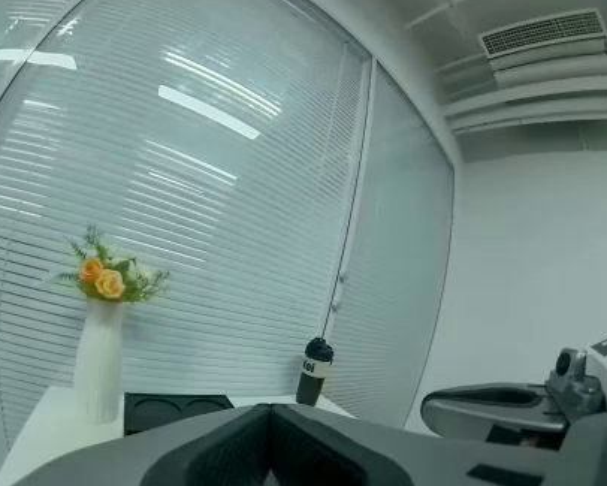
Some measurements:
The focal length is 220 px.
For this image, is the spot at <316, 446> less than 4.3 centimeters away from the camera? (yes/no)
no

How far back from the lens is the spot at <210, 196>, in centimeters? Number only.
53.9

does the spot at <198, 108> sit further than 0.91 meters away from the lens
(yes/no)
no

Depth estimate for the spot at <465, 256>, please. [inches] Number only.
59.1

